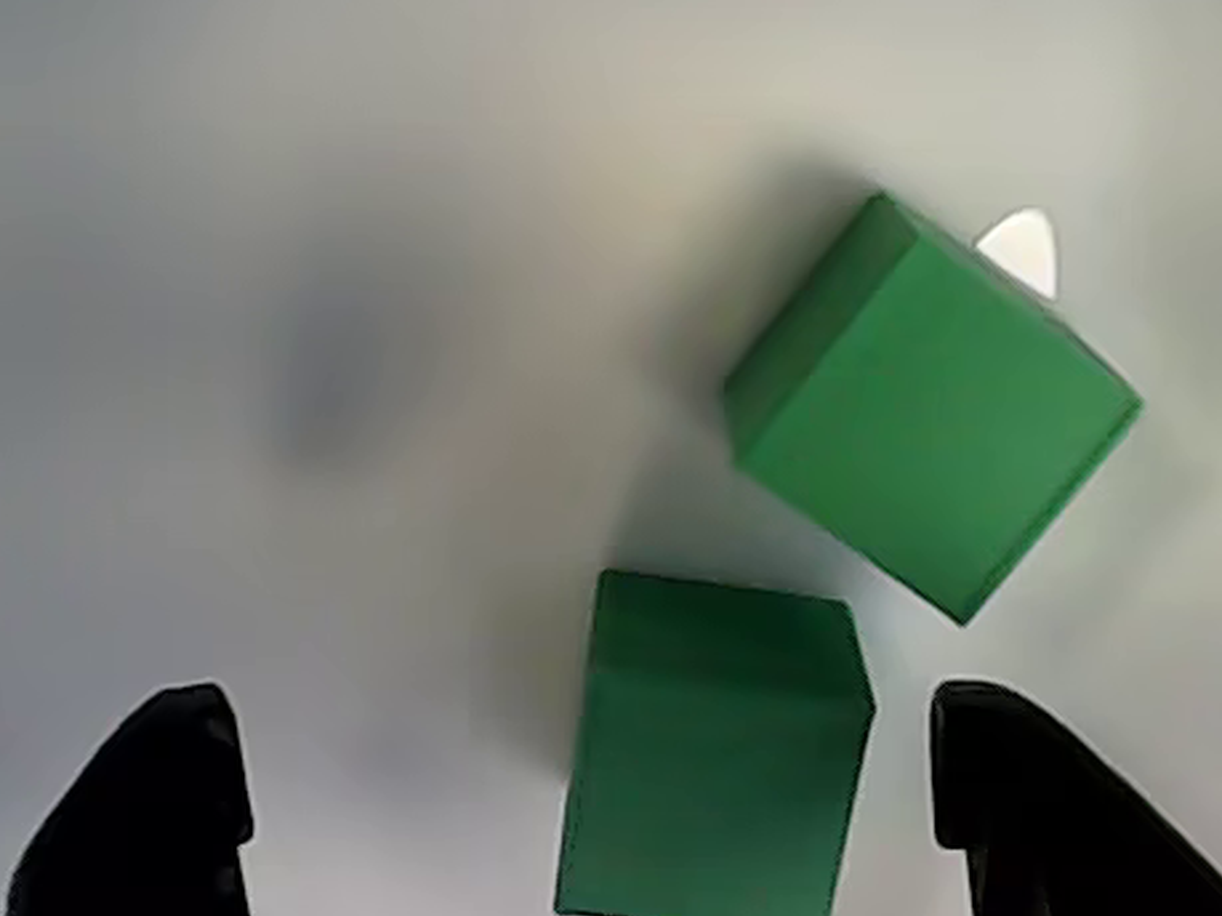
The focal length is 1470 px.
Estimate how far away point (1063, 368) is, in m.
0.100
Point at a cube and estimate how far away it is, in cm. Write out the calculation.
Pixel: (730, 709)
Endpoints: (578, 740), (858, 780)
Apparent span = sqrt((858 - 578)^2 + (780 - 740)^2) = 283 px
Physical span: about 2.0 cm
Distance from the camera = focal length * physical span / apparent span = 1470 * 2.0 / 283 = 10.4 cm
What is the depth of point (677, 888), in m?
0.102
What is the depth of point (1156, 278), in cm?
11.6
